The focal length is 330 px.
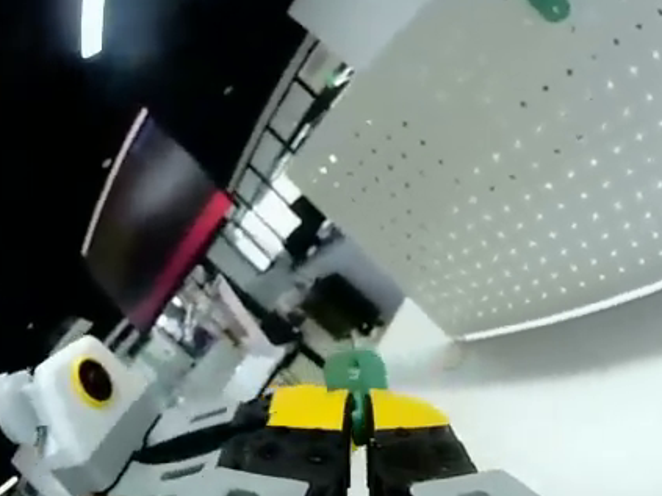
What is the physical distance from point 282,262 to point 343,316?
8.478 ft

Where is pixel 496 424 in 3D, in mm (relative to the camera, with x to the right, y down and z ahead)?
(184, 205, 305)

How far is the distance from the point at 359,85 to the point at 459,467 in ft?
1.02

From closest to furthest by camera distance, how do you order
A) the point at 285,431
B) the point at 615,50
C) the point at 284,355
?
the point at 285,431 < the point at 615,50 < the point at 284,355

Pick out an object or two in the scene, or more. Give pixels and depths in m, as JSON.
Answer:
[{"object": "pegboard", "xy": [603, 147], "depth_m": 0.195}, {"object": "green hook", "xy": [356, 371], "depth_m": 0.125}]

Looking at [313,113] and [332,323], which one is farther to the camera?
[313,113]

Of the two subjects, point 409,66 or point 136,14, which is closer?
point 409,66

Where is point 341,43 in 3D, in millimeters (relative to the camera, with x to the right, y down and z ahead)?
(63, -1781, 2494)

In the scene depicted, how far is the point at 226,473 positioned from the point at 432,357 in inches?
20.11

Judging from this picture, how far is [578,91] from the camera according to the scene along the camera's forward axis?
18.1 cm

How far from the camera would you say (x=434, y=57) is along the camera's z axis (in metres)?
0.23

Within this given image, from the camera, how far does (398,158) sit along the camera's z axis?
32.8 centimetres

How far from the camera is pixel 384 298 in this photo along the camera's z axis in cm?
267.8

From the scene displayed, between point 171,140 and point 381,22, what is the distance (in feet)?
7.80

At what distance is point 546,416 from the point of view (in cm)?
25.7

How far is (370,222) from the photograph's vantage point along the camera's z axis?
0.41 meters

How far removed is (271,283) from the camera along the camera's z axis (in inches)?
206.02

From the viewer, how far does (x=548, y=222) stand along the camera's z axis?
0.27 metres
